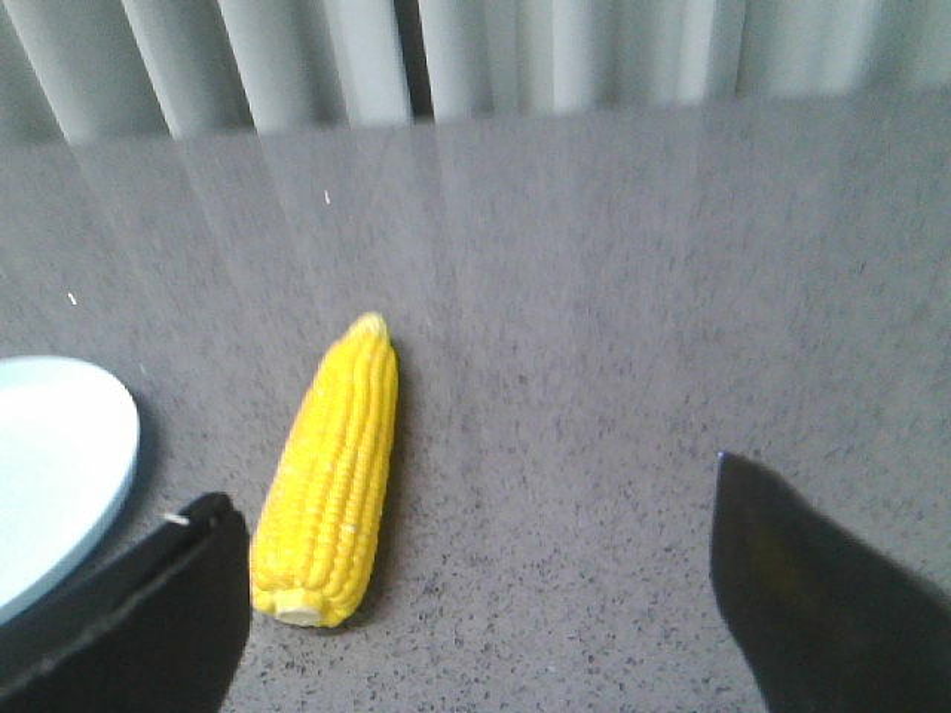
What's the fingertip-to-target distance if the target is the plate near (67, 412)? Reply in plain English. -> Right now, the plate near (67, 412) is 382 millimetres from the gripper tips.
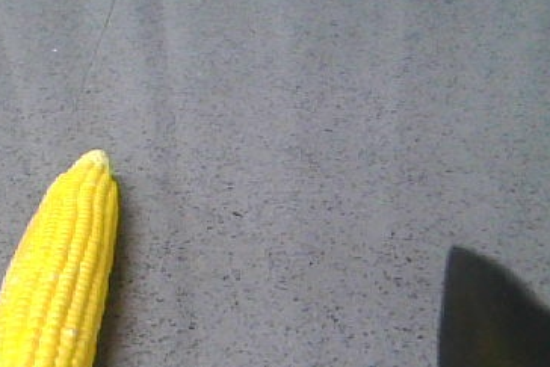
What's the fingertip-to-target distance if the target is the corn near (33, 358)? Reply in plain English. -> Right now, the corn near (33, 358) is 212 millimetres from the gripper tips.
